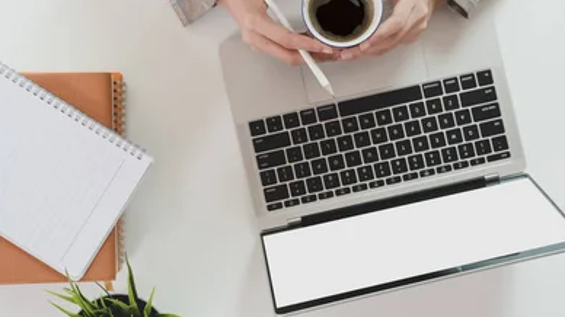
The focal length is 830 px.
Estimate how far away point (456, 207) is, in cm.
86.4
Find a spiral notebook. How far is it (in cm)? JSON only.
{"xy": [31, 166], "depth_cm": 86.7}
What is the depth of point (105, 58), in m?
0.932
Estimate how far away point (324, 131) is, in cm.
90.1
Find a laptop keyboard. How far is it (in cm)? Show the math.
Position in the image: (380, 140)
Edge pixels: (258, 166), (500, 114)
Size in the image = √((500 − 258)² + (166 − 114)²) = 248 px
Actual size ≈ 26.8 cm
Depth = focal length × actual size / size in the image = 830 × 26.8 / 248 = 89.7 cm
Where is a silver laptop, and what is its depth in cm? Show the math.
Position in the image: (389, 167)
Edge pixels: (243, 159), (558, 208)
Size in the image = √((558 − 243)² + (208 − 159)²) = 319 px
Actual size ≈ 34.5 cm
Depth = focal length × actual size / size in the image = 830 × 34.5 / 319 = 89.8 cm
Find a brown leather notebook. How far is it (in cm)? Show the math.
Position in the image: (16, 259)
Edge pixels: (15, 282), (104, 73)
Size in the image = √((104 − 15)² + (282 − 73)²) = 227 px
Actual size ≈ 23.8 cm
Depth = focal length × actual size / size in the image = 830 × 23.8 / 227 = 87.0 cm
